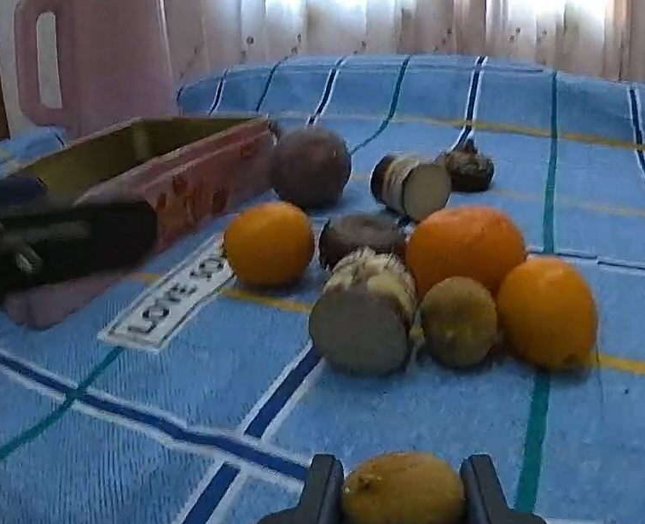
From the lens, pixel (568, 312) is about 15.3 cm away.
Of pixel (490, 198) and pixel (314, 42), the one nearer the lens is pixel (490, 198).
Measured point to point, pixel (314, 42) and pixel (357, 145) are 103.5 cm apart.
